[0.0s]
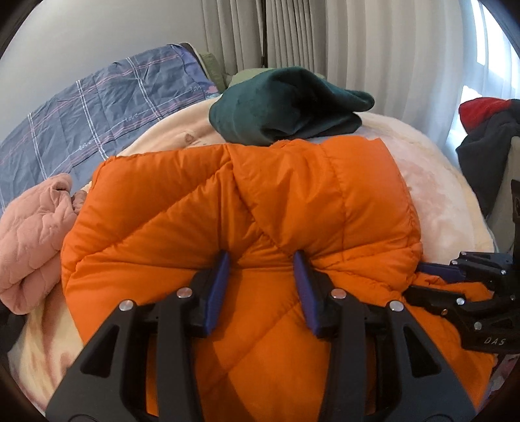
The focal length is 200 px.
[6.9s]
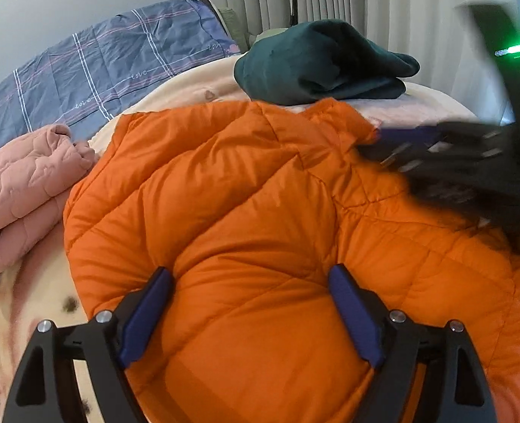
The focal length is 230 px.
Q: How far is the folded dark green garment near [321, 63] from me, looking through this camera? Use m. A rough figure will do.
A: Approximately 0.25 meters
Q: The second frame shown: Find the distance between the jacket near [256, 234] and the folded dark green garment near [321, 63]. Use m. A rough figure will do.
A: Approximately 0.26 meters
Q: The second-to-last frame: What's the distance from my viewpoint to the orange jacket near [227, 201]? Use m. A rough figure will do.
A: Approximately 0.11 meters
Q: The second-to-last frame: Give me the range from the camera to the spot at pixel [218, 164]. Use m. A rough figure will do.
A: Approximately 0.12 meters
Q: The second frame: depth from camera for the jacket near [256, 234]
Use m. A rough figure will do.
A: Approximately 0.11 meters
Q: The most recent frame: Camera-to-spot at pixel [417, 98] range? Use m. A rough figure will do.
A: Approximately 0.32 meters
